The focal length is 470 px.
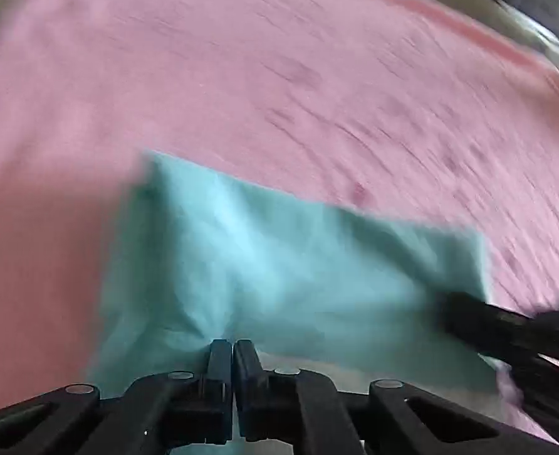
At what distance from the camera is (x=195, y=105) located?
0.789 ft

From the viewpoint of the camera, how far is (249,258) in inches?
7.08

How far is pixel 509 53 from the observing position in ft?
1.548

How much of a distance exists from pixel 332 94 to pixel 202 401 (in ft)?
0.782

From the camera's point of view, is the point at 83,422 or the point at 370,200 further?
the point at 370,200

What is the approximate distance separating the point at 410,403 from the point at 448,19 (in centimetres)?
46.6

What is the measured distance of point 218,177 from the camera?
193mm

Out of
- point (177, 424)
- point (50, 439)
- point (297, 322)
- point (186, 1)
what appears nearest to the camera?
point (50, 439)

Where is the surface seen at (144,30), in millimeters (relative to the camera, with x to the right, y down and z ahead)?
(-81, -124, 263)

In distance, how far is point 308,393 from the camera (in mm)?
93

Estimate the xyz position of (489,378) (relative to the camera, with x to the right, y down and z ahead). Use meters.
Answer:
(0.108, 0.074, 0.208)

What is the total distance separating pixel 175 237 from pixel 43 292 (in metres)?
0.055

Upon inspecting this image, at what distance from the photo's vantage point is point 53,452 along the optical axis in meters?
0.065

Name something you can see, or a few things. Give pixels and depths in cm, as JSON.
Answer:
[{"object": "pink blanket", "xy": [214, 50], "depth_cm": 27.5}, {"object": "teal shirt", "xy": [277, 264], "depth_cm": 18.9}]

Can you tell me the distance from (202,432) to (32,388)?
0.083 m

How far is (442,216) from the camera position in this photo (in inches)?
10.53

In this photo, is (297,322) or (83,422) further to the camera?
(297,322)

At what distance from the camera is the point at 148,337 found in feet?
0.490
